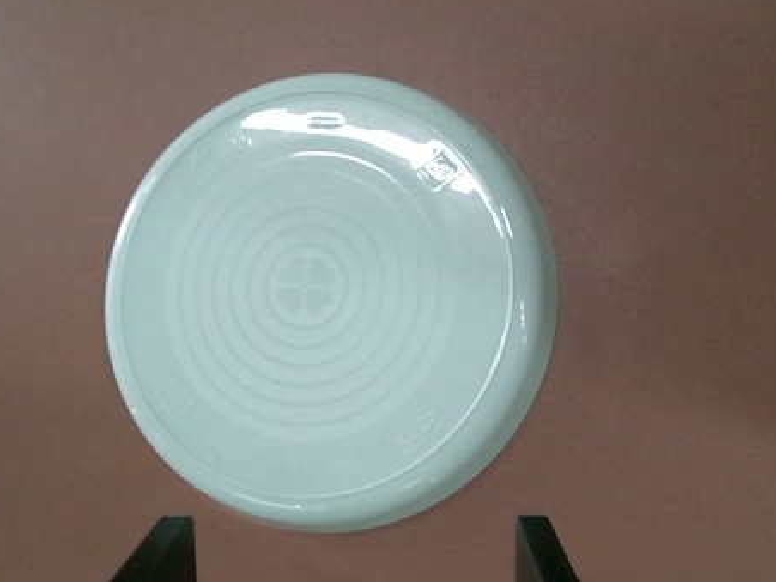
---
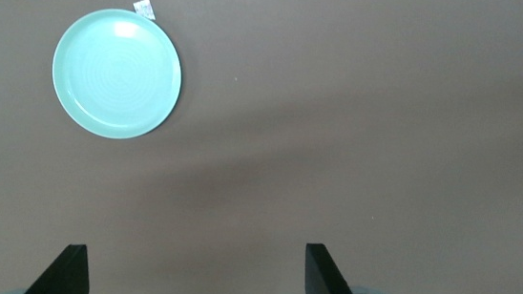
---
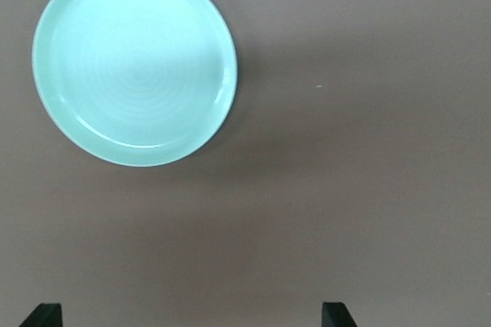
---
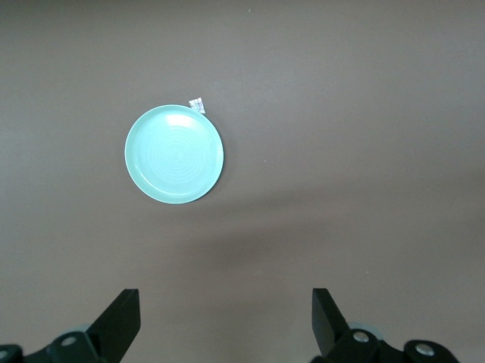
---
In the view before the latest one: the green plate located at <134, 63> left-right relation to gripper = left
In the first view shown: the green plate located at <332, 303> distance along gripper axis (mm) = 83
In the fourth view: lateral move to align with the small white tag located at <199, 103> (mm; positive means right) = -75
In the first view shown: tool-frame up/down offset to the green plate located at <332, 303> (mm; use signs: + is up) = 50
